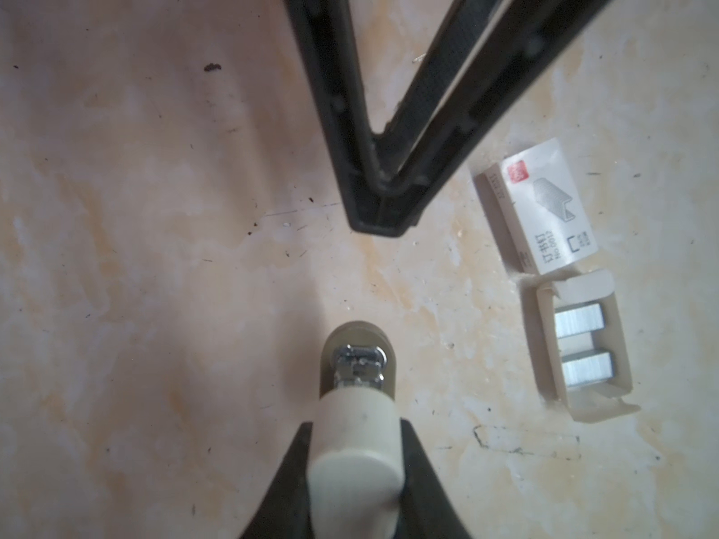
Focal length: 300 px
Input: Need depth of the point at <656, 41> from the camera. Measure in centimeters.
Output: approx. 15.4 cm
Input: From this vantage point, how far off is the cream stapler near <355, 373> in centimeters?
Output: approx. 9.9 cm
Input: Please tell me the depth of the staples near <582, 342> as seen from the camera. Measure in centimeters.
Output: approx. 16.2 cm
